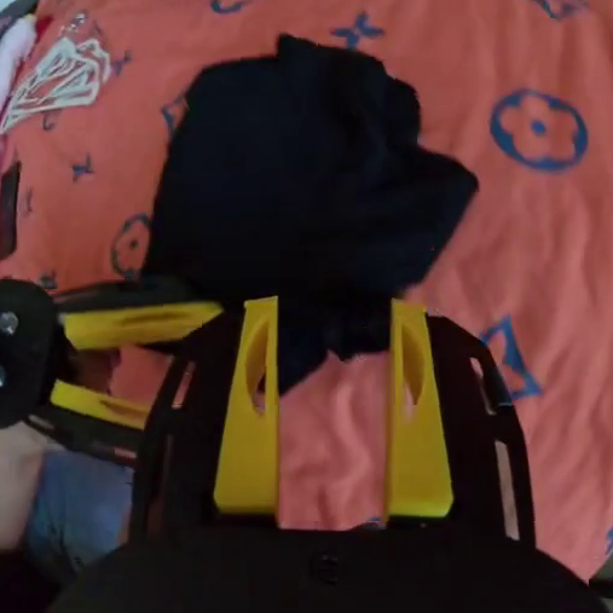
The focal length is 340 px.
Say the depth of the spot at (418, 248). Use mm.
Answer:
Roughly 216mm.
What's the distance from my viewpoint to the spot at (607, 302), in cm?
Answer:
17.2cm, roughly.
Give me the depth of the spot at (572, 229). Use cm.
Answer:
Estimated at 18.3cm.
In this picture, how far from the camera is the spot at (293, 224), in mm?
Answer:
It's about 254mm away.
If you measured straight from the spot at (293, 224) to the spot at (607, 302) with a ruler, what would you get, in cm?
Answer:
Close to 23.4cm.
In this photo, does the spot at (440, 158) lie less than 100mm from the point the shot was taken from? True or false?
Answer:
false
